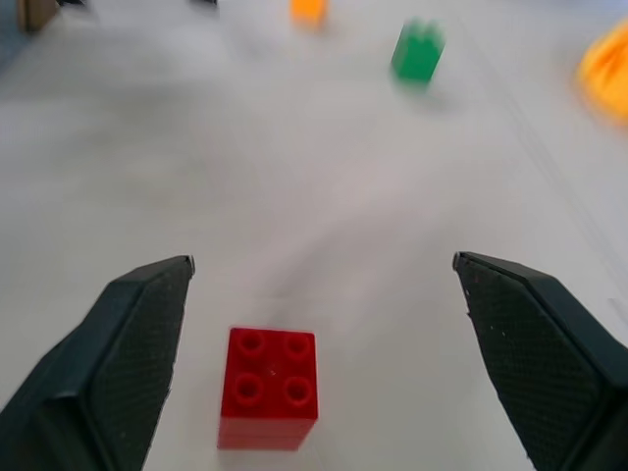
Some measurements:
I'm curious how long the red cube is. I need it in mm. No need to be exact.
46
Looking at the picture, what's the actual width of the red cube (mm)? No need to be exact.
31
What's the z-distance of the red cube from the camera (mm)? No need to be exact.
130
